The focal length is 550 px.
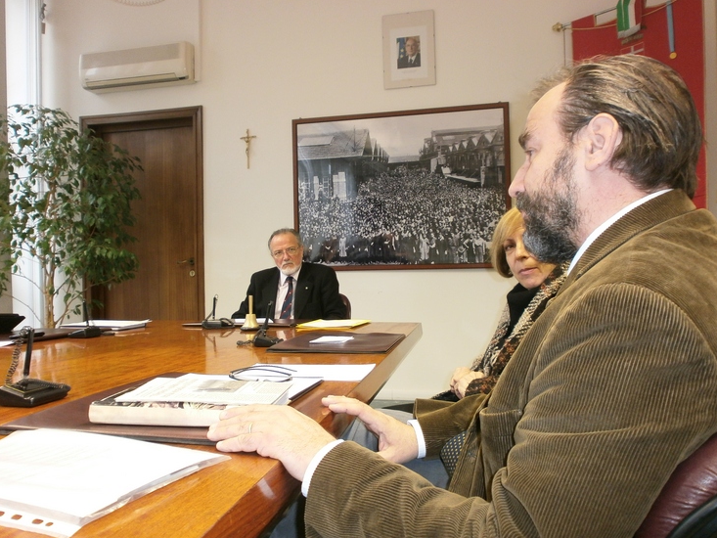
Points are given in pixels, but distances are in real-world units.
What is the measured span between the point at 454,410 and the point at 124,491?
2.89 feet

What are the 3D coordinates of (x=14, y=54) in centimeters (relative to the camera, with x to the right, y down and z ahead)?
(-279, -174, 457)

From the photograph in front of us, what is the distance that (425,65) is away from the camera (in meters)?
4.00

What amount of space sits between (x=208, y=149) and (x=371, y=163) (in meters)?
1.33

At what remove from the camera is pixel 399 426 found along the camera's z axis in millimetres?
1162

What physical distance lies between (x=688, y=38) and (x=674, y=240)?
11.6ft

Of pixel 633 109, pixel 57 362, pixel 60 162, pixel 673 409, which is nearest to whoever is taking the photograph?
pixel 673 409

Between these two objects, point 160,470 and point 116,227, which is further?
point 116,227

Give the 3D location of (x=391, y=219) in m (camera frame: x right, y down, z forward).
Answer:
(0.24, -0.36, 4.06)

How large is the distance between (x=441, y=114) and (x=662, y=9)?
1516 millimetres

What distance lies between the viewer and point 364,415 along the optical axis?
1.02 metres

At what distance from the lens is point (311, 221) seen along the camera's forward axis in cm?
422

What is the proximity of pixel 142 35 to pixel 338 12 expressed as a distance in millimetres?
1636

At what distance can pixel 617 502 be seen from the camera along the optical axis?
513 millimetres

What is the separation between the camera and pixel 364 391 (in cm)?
113

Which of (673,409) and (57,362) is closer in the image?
(673,409)

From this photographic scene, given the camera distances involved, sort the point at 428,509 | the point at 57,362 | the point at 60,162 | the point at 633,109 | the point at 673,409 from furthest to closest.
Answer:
1. the point at 60,162
2. the point at 57,362
3. the point at 633,109
4. the point at 428,509
5. the point at 673,409

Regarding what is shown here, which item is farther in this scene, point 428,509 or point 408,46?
point 408,46

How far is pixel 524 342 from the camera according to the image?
0.74m

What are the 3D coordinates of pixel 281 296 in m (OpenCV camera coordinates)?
(-0.47, 0.17, 3.41)

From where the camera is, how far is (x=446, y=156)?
395 cm

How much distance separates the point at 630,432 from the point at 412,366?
11.7ft

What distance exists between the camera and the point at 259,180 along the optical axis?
4.34 meters
